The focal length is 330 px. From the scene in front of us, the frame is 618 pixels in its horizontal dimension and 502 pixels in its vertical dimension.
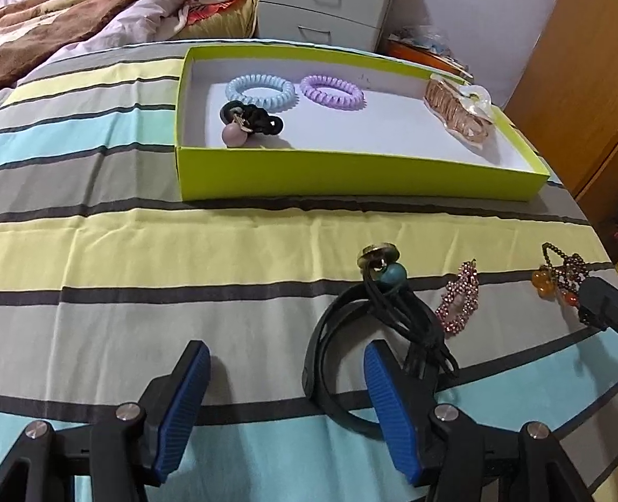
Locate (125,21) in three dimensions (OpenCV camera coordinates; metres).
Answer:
(-0.347, -0.456, 0.458)

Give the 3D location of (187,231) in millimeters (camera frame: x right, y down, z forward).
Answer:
(-59, -10, 153)

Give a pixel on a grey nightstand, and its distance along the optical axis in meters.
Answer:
(327,6), 0.790 meters

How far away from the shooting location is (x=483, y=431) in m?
0.068

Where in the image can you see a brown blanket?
[21,32]

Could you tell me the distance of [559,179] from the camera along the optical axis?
0.293 m

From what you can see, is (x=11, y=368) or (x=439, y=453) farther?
(x=11, y=368)

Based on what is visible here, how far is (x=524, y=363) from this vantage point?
14.8 centimetres

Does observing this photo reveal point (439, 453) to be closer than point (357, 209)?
Yes

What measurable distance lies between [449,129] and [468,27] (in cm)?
124.6

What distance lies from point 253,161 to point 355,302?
8.0 cm

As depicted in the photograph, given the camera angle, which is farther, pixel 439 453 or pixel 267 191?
pixel 267 191

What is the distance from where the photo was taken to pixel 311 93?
244 millimetres

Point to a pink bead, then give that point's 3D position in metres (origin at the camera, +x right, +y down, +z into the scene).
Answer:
[234,134], at (-0.043, -0.069, 0.183)

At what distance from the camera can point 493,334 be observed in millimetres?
155

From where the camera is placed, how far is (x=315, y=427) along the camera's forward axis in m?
0.113

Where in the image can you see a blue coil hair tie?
(260, 92)

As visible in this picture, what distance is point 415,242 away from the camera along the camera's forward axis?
180 millimetres

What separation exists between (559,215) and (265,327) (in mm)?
286

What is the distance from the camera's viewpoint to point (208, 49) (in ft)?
0.733

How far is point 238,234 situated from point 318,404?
0.286ft

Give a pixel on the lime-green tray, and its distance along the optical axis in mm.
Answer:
(345,172), 170 mm

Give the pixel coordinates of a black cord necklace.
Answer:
(375,323)
